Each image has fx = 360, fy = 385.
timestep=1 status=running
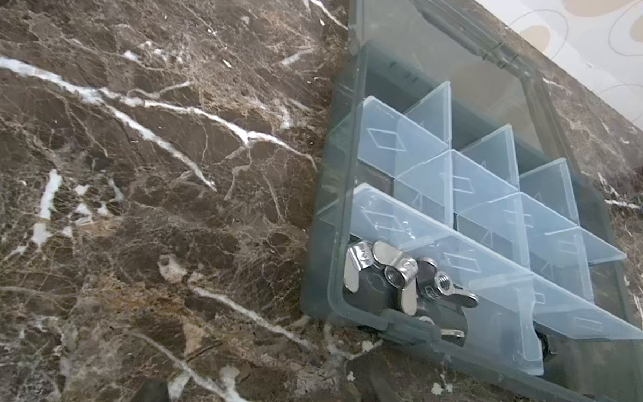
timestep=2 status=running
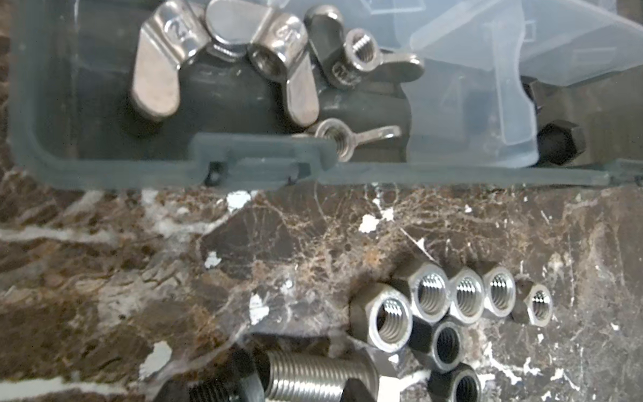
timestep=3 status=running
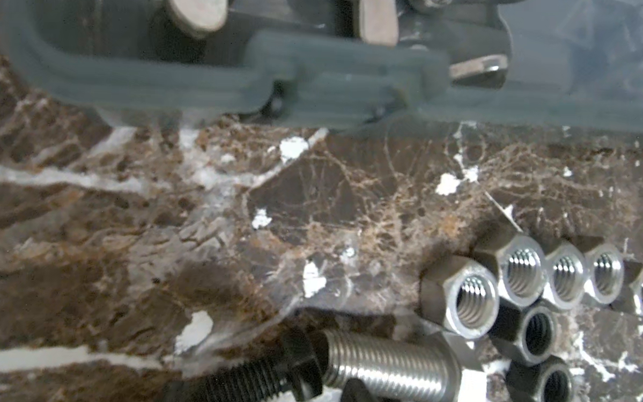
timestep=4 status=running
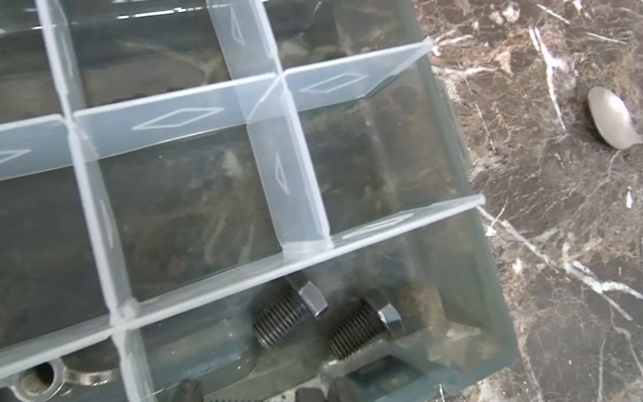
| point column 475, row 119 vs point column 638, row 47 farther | point column 638, row 47 |
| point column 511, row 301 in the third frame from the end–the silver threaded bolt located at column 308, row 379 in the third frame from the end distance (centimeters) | 12.2 |
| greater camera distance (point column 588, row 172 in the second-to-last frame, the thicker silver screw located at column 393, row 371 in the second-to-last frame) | point column 588, row 172 in the second-to-last frame |
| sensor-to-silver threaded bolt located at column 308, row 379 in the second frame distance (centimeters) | 12.8 |
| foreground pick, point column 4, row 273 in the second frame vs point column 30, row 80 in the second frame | point column 30, row 80 in the second frame |
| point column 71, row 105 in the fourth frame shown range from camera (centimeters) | 10.4 |
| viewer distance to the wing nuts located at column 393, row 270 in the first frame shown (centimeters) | 26.9 |
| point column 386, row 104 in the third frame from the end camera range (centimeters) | 17.7 |
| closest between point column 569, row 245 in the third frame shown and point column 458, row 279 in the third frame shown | point column 458, row 279 in the third frame shown |
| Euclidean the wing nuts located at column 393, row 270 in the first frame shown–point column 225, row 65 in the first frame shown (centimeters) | 18.6 |
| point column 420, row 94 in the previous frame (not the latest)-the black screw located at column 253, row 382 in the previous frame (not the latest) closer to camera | point column 420, row 94 in the previous frame (not the latest) |
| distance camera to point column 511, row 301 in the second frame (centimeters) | 20.0 |
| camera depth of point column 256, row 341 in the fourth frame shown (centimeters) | 17.1 |
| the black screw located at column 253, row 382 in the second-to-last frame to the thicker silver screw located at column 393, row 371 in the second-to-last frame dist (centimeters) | 4.2 |
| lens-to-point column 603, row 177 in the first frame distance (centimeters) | 56.4 |
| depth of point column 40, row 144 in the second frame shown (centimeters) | 6.3 |
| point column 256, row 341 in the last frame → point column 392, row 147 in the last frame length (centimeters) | 11.6 |
